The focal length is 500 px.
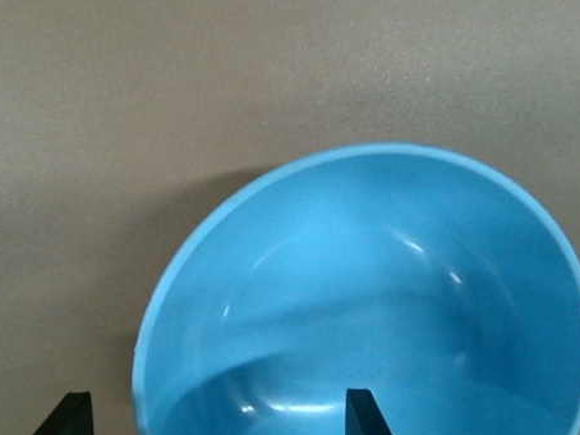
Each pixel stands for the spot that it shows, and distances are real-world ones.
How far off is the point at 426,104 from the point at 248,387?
0.401 ft

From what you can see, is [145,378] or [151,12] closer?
[145,378]

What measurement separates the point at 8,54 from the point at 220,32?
72 millimetres

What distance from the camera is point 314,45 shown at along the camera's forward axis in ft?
0.580

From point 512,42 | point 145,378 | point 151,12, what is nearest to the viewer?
point 145,378

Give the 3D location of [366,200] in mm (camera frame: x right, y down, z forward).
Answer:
(25, -6, 170)

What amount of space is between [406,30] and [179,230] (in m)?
0.110

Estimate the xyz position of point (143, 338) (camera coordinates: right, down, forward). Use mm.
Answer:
(-40, 33, 133)

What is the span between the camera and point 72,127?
0.542 feet

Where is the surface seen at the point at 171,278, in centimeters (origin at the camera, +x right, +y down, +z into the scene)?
(-3.2, 1.6, 13.0)

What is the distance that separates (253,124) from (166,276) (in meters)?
0.071

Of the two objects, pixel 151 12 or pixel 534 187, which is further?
pixel 534 187

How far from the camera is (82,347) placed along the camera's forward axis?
0.176 metres

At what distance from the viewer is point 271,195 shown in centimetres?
15.1

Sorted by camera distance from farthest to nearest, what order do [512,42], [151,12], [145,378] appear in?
[512,42] → [151,12] → [145,378]

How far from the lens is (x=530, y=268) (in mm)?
168

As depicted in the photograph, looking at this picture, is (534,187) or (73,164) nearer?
(73,164)

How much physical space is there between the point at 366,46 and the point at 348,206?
0.059 m

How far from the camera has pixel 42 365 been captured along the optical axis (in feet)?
0.573

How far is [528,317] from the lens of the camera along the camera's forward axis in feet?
0.570

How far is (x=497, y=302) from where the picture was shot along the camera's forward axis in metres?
0.181

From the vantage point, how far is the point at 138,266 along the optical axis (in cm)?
17.6

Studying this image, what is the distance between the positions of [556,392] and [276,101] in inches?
5.29
